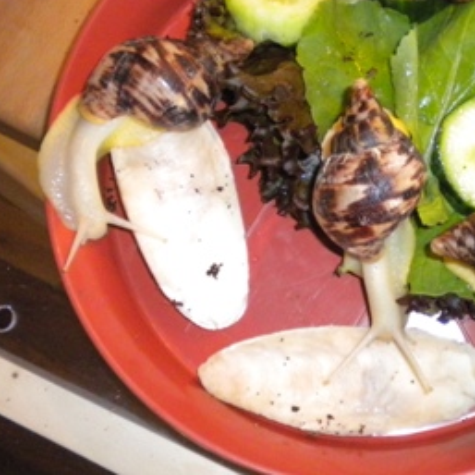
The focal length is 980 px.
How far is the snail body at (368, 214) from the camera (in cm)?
38.9
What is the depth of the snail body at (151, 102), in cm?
39.4
